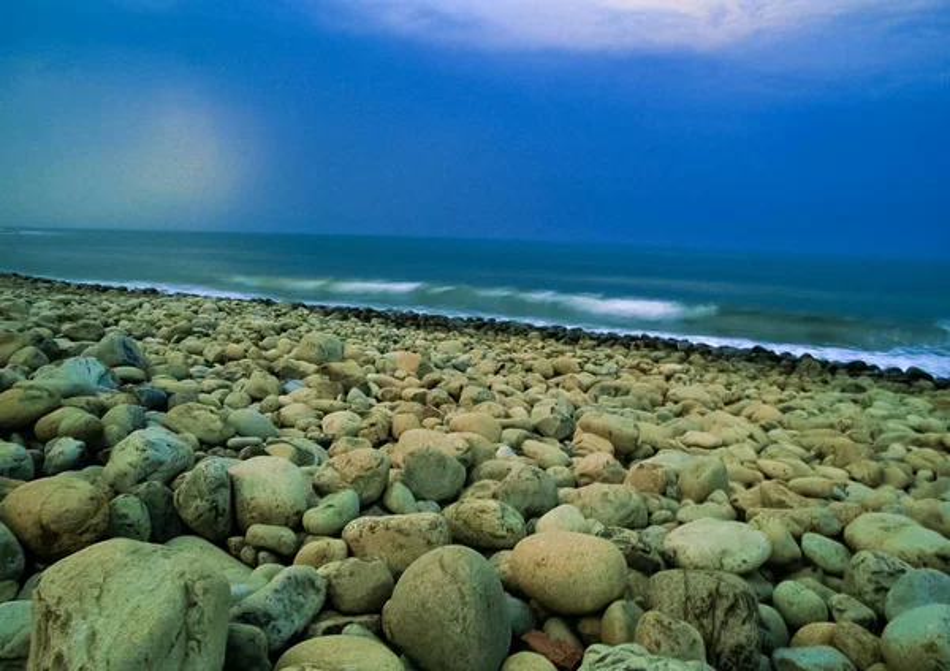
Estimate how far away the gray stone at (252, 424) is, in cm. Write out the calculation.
Opposite edges: (226, 421), (277, 428)
Real size: about 21.8 cm
Size in pixels = sqrt((277 - 226)^2 + (428 - 421)^2) = 51 px
Focal length: about 690 px
Distance from the camera = focal length * real size / size in pixels = 690 * 21.8 / 51 = 294.9 cm
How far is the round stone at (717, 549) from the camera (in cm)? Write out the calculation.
Opposite edges: (663, 539), (771, 552)
Real size: about 34.3 cm
Size in pixels = sqrt((771 - 663)^2 + (552 - 539)^2) = 109 px
Distance from the camera = focal length * real size / size in pixels = 690 * 34.3 / 109 = 217.1 cm
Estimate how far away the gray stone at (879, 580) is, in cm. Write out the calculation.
Opposite edges: (895, 556), (865, 605)
Real size: about 17.8 cm
Size in pixels = sqrt((895 - 865)^2 + (605 - 556)^2) = 57 px
Distance from the camera = focal length * real size / size in pixels = 690 * 17.8 / 57 = 215.5 cm
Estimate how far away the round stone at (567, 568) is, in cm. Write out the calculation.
Opposite edges: (507, 572), (628, 572)
Real size: about 32.5 cm
Size in pixels = 628 - 507 = 121 px
Distance from the camera = focal length * real size / size in pixels = 690 * 32.5 / 121 = 185.3 cm
